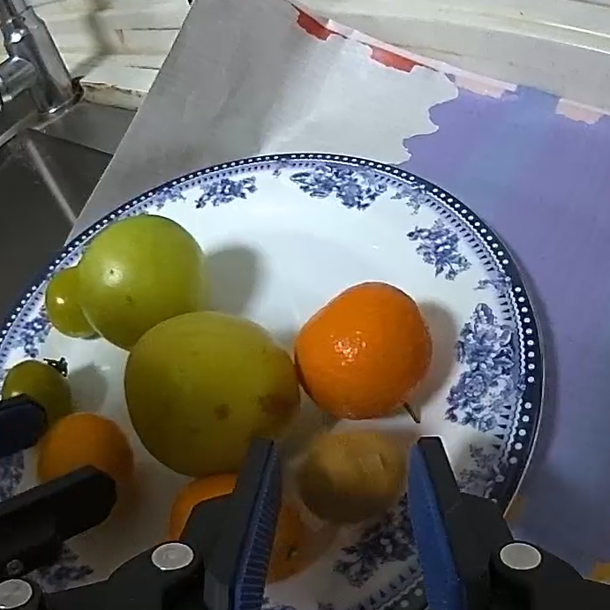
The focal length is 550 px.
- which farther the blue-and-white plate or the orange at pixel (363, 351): the blue-and-white plate
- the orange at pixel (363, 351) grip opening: 40 mm
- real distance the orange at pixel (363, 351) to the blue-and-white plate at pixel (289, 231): 97 mm
